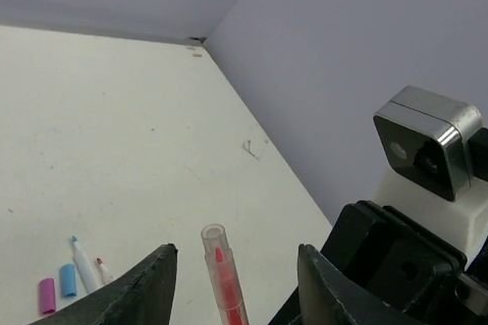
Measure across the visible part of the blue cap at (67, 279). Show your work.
Real size ≈ 3.2 cm
Edge pixels: (66, 264), (69, 297)
Apparent size = √((69 - 66)² + (297 - 264)²) = 33 px
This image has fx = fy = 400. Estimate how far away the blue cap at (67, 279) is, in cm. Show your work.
Distance from the camera = focal length × real size / apparent size = 400 × 3.2 / 33 = 38.8 cm
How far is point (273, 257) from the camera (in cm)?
61.1
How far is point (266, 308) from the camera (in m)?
0.54
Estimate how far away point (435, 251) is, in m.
0.17
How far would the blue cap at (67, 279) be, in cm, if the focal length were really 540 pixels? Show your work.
Distance from the camera = focal length × real size / apparent size = 540 × 3.2 / 33 = 52.4 cm
